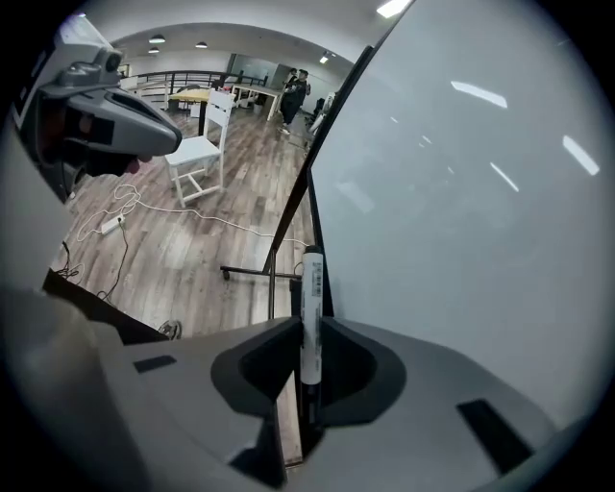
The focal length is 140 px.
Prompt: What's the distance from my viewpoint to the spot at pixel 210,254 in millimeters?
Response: 911mm.

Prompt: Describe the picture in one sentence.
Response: A gripper holds a white marker beside a large whiteboard in a room with a wood-look floor, a white chair, tables and people in the background.

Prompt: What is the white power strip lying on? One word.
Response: Floor

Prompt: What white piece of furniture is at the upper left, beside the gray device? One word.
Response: Chair

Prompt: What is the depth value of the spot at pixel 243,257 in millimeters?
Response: 1009mm.

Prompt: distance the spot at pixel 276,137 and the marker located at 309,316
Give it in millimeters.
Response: 3443mm.

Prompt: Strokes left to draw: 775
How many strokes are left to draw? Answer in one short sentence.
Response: There are 775 strokes left to draw.

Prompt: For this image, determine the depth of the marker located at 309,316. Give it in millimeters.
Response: 108mm.

